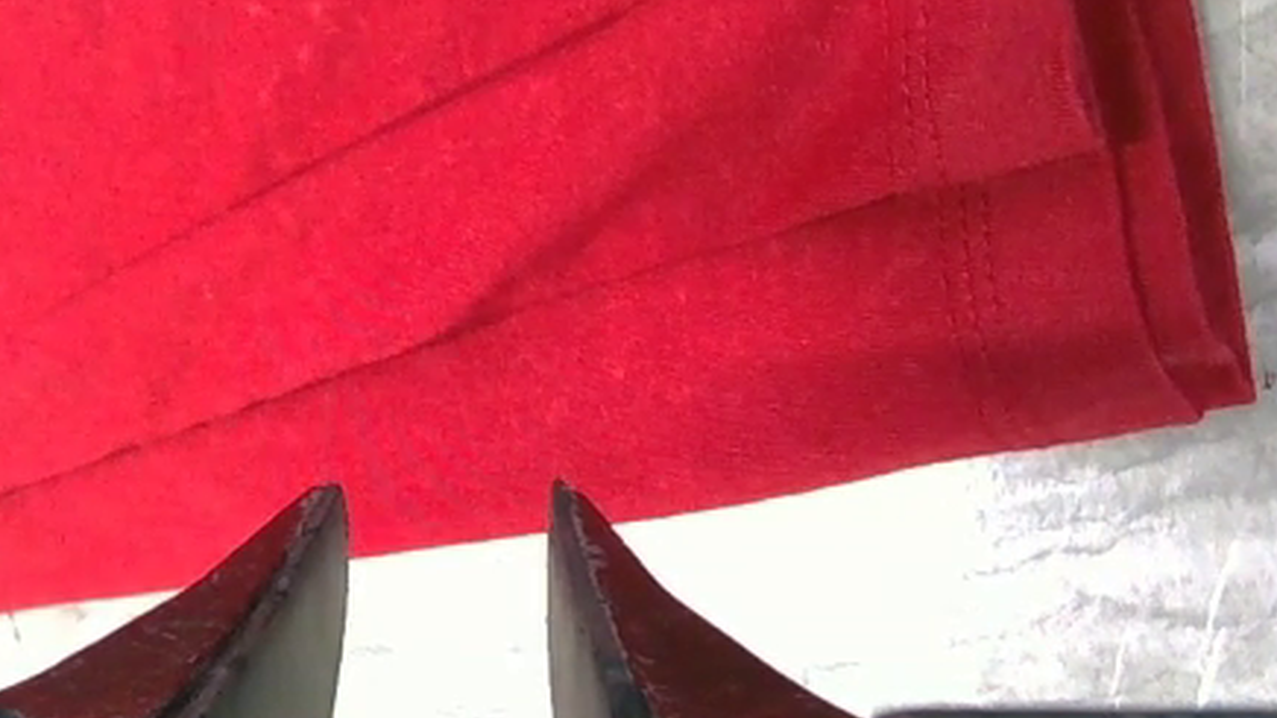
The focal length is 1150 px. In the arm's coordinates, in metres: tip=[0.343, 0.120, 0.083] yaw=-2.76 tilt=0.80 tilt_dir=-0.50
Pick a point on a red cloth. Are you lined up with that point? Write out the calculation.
Red cloth: pixel (112, 115)
Spot straight below the gripper: (667, 387)
Offset right in the image: about -0.137 m
Offset up in the image: about 0.042 m
Image right, in the arm's axes = (cos(yaw), sin(yaw)) = (cos(-2.76), sin(-2.76)) = (-0.928, -0.372)
Image up, in the arm's axes = (-sin(yaw), cos(yaw)) = (0.372, -0.928)
Move = offset right * image right + offset up * image up = -0.137 * (-0.928, -0.372) + 0.042 * (0.372, -0.928) = (0.143, 0.012) m
Goal = tip + move = (0.343, 0.120) + (0.143, 0.012) = (0.486, 0.132) m
Length of the move = sqrt(0.143^2 + 0.012^2) = 0.144 m
Lined up (within 0.02 m)? 0.144 >= 0.02, so no
